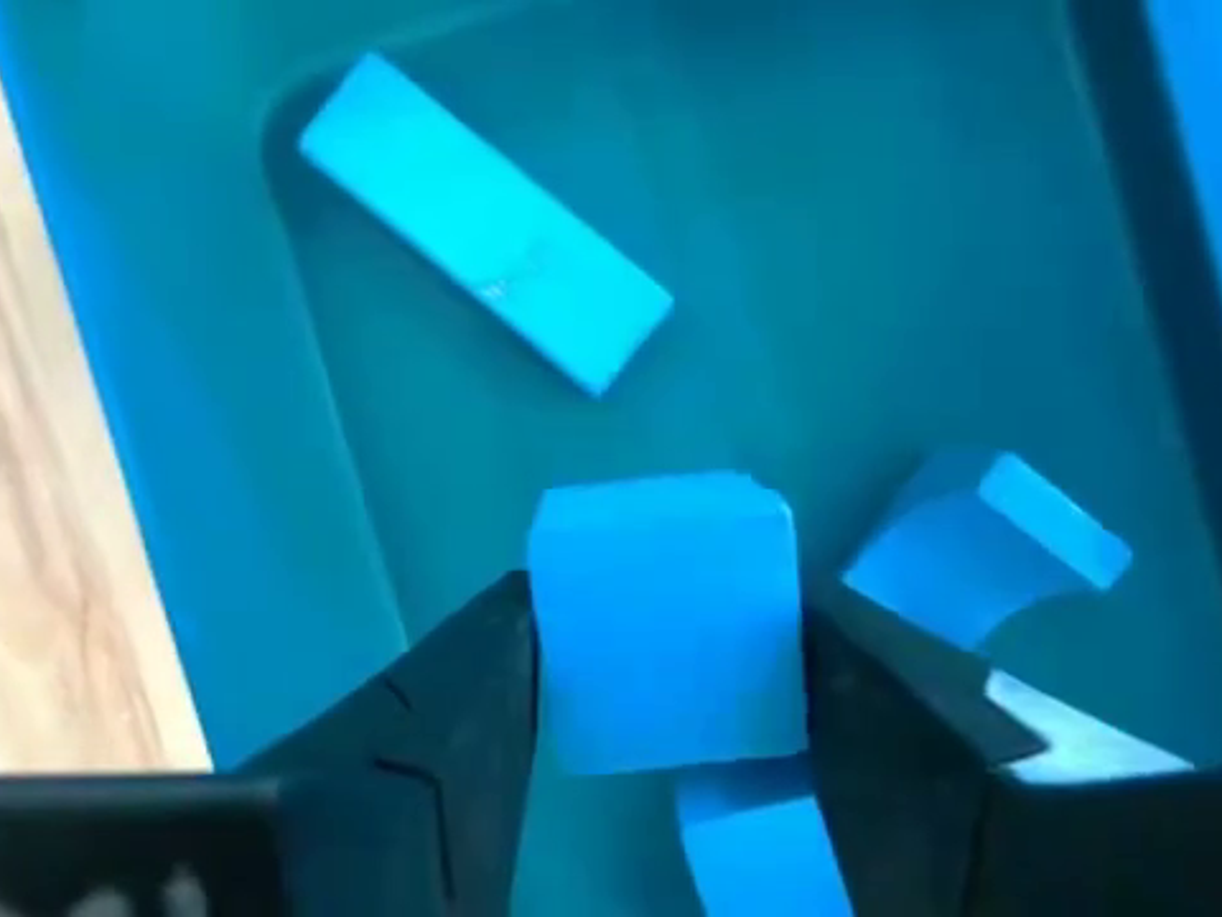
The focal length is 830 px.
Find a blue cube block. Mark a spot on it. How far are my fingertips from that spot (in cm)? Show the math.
Where the fingertips would meet: at (666, 603), depth: about 10.9 cm
Blue cube block: at (660, 551), depth: about 9.1 cm
Forward = object depth - fingertip depth = 9.1 - 10.9 = -1.8 cm
Right of the fingertips: about -0.2 cm
Down from the fingertips: about -0.9 cm
Distance = sqrt(forward^2 + right^2 + down^2) = sqrt((-1.8)^2 + (-0.2)^2 + (-0.9)^2) = 2.0 cm
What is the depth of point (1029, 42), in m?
0.169
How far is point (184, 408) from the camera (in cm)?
12.6
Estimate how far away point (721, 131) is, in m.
0.172
